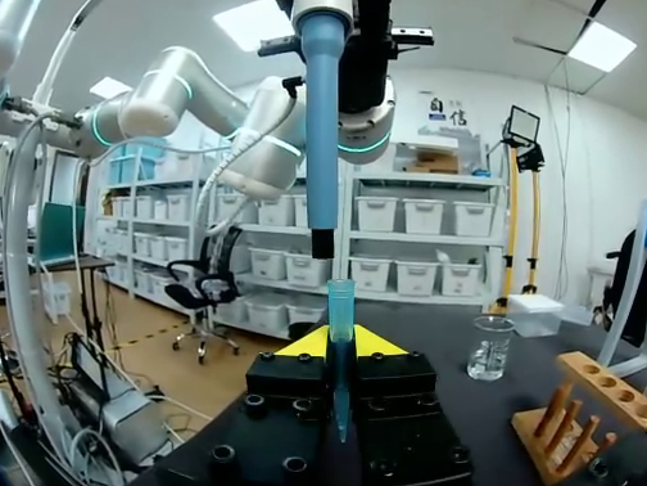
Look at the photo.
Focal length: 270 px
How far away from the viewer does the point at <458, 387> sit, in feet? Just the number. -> 1.0
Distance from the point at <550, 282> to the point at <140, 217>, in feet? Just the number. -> 14.1
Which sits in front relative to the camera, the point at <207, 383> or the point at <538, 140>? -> point at <207, 383>
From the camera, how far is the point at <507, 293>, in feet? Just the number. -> 4.9
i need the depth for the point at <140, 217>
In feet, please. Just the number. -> 8.5
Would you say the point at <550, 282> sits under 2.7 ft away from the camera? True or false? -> false
